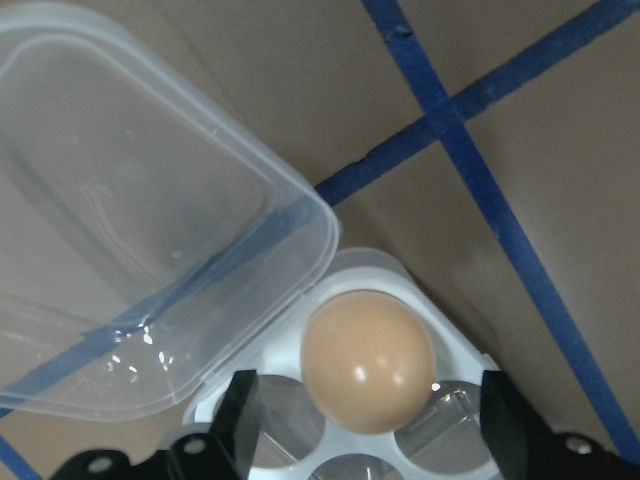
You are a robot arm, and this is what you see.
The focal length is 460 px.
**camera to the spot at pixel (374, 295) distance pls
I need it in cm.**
approx. 14.4 centimeters

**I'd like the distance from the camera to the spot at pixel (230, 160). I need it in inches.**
approx. 6.7 inches

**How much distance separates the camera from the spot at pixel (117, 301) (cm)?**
approx. 18.5 centimeters

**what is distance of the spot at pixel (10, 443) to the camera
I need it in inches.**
approx. 8.1 inches

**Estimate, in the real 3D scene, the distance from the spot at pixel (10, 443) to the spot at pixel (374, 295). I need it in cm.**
approx. 18.4 centimeters

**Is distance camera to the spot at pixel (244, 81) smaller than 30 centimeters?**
yep

